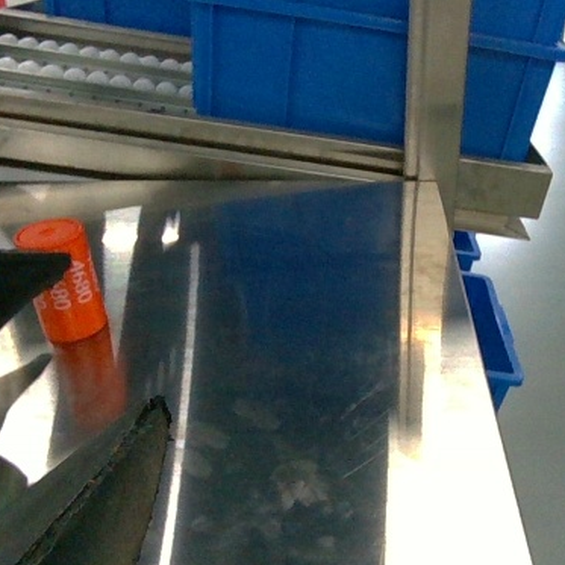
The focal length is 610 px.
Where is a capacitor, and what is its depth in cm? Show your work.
Location: (73, 299)
Endpoints: (45, 220), (83, 340)
Span in pixels = sqrt((83 - 45)^2 + (340 - 220)^2) = 126 px
Actual span ≈ 9.4 cm
Distance from the camera = focal length * actual span / span in pixels = 610 * 9.4 / 126 = 45.5 cm
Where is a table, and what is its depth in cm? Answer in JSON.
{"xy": [315, 403], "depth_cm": 40.8}
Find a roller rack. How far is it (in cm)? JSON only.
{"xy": [88, 61], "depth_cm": 104.2}
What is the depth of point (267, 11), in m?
0.73
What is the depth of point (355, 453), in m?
0.37
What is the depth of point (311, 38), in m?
0.76
